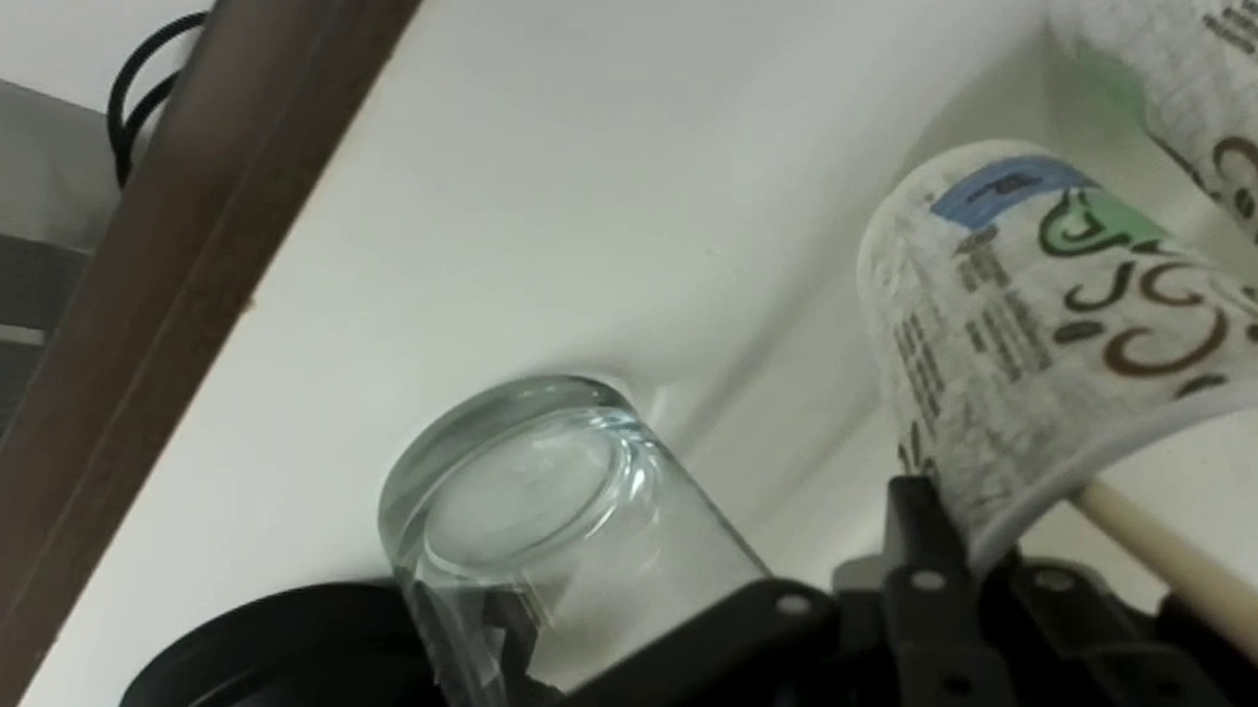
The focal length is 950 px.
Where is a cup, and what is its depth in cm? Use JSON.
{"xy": [565, 548], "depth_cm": 25.7}
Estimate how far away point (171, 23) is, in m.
0.723
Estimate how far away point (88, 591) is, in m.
0.192
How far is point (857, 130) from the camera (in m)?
0.219
